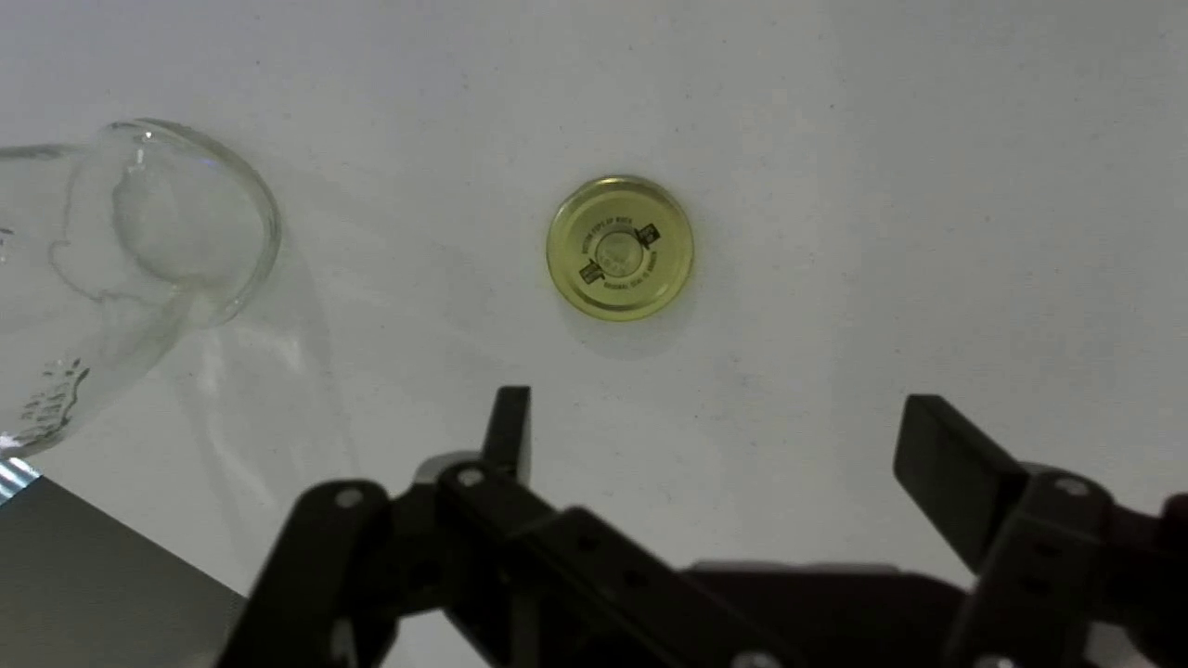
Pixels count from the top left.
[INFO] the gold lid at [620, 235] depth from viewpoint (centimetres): 30
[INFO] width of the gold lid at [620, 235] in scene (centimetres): 6
